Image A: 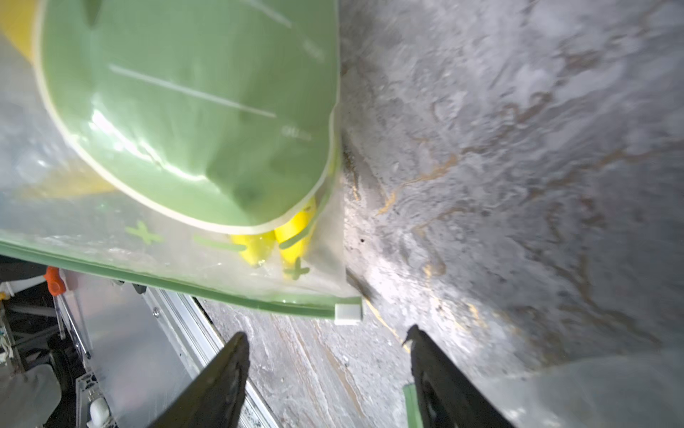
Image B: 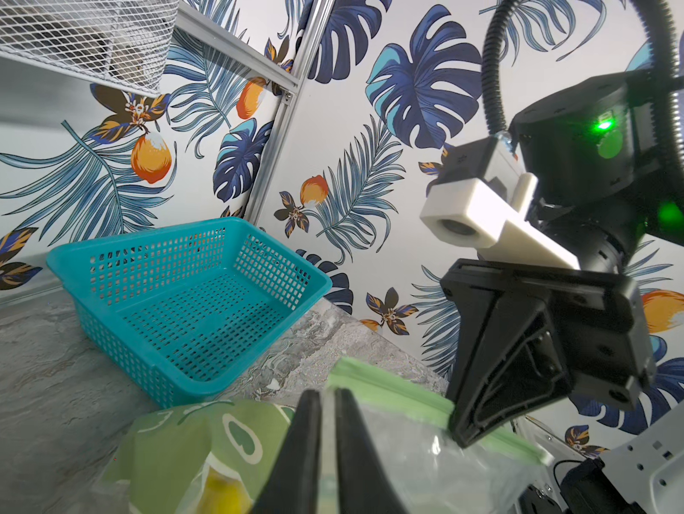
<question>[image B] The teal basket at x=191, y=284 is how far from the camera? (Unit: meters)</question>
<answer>The teal basket at x=191, y=284 sits about 0.533 m away.</answer>
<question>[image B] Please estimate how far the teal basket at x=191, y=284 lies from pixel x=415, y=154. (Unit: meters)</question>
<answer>Around 0.536 m, point to point.</answer>
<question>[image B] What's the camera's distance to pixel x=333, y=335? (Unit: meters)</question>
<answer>The depth is 0.616 m.</answer>
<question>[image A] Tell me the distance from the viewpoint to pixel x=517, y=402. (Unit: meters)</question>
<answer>Pixel x=517, y=402 sits about 0.111 m away.</answer>
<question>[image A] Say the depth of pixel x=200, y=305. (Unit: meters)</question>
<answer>About 0.247 m.</answer>
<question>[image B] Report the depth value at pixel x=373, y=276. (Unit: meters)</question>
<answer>It's 0.749 m away.</answer>
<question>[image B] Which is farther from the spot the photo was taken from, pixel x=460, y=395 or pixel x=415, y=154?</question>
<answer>Looks like pixel x=415, y=154.</answer>
